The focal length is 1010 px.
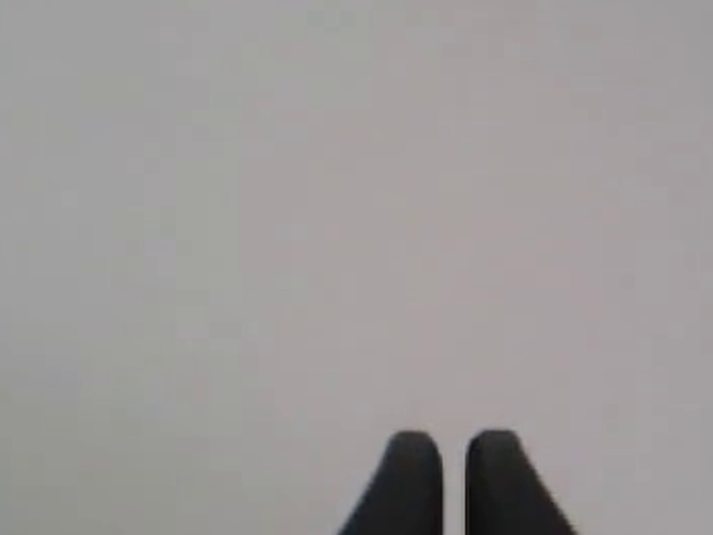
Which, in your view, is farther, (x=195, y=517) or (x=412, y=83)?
(x=195, y=517)

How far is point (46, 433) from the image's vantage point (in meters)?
0.511

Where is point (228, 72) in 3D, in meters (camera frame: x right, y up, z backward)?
(-0.054, 0.083, -0.436)

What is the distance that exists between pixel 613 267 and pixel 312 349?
152mm

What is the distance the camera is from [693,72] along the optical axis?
45.0 cm

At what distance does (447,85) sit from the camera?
17.56 inches

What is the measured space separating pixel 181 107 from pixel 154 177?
0.035 meters

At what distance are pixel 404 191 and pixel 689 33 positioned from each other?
0.488ft

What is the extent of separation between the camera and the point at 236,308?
19.07 inches

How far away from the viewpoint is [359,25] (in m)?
0.431

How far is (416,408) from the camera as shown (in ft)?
1.674

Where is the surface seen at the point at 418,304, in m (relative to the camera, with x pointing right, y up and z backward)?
(0.030, -0.018, -0.489)

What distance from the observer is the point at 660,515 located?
53.4cm

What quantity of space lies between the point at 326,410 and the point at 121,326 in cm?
10.6

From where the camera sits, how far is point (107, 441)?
0.515m

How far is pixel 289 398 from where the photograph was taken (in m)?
0.505

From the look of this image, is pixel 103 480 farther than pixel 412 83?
Yes

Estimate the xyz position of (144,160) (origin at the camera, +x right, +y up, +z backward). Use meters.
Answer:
(-0.091, 0.047, -0.452)

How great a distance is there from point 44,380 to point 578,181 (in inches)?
10.57

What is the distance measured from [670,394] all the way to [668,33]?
185 millimetres
